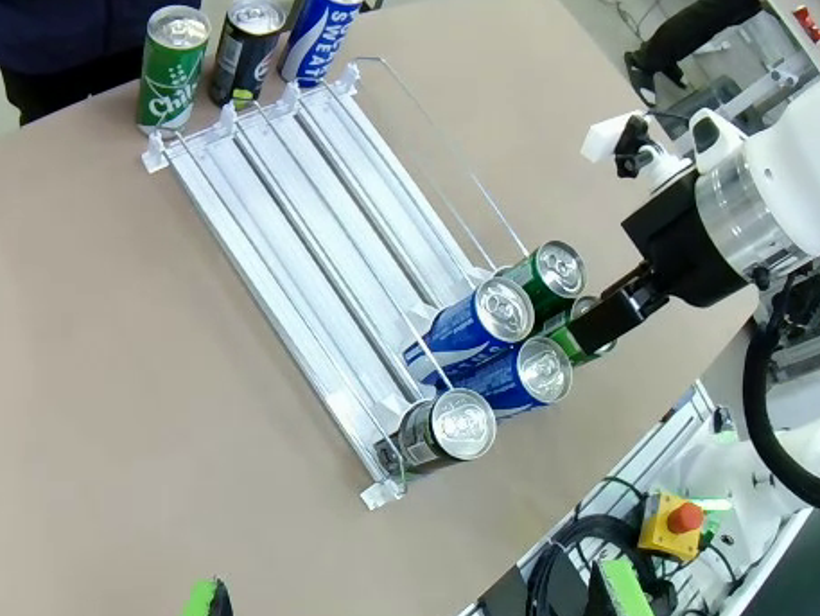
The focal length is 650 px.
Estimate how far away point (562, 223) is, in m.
0.713
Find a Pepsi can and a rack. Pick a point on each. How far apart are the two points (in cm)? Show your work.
Pepsi can: pixel (488, 322), depth ~ 46.8 cm
Rack: pixel (348, 259), depth ~ 59.5 cm
Offset across the image ~ 12.9 cm
Depth offset = 59.5 - 46.8 = 12.7 cm
Total distance = sqrt(offset across the image**2 + depth offset**2) = sqrt(12.9**2 + 12.7**2) = 18.1 cm
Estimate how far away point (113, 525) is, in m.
0.478
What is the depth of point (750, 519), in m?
0.780
